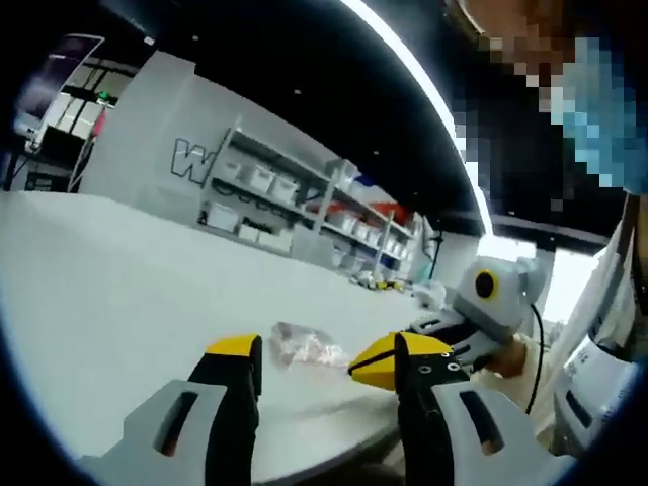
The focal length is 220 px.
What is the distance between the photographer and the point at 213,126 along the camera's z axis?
7.436 ft

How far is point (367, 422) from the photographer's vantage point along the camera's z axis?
11.8cm

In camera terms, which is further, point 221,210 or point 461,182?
point 461,182

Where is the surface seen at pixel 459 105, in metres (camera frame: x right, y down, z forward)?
(1.548, -1.610, 1.776)

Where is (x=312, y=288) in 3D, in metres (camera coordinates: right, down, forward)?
(-0.043, 0.133, 0.633)

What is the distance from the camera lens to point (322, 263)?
1.82 m

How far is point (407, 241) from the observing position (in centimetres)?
472.8

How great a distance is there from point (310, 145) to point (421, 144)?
5.887 ft

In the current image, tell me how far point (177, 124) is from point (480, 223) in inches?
245.59

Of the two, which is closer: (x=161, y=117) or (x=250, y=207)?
(x=161, y=117)

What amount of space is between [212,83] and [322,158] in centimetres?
225.6

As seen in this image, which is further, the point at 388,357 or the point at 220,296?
the point at 220,296

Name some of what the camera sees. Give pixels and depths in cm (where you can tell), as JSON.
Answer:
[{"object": "resealable bag", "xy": [304, 348], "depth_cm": 18.9}, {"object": "wide white table", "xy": [92, 274]}]

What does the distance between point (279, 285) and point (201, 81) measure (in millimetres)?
3134

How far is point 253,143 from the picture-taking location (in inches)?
89.23

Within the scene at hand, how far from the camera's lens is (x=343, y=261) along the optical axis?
367.1 cm

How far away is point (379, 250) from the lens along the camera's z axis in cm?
364.6

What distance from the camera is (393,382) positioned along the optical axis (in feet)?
0.41
